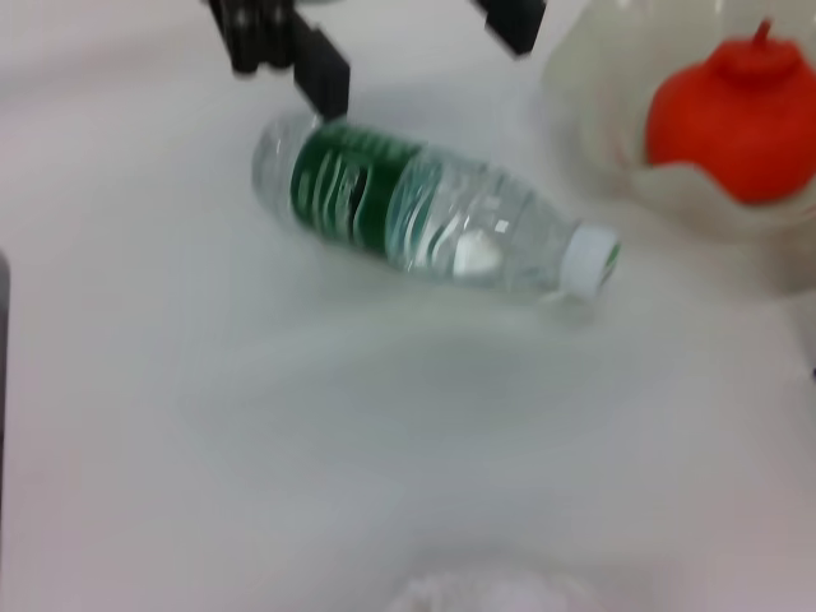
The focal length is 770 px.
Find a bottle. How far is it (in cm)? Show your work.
Pixel: (449, 217)
Edge pixels: (255, 156), (611, 270)
Size in pixels = √((611 - 255)² + (270 - 156)²) = 374 px
Real size ≈ 17.6 cm
Distance from the camera = focal length · real size / size in pixels = 770 · 17.6 / 374 = 36.2 cm
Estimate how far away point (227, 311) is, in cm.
37.2
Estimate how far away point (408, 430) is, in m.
0.320
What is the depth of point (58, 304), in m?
0.384
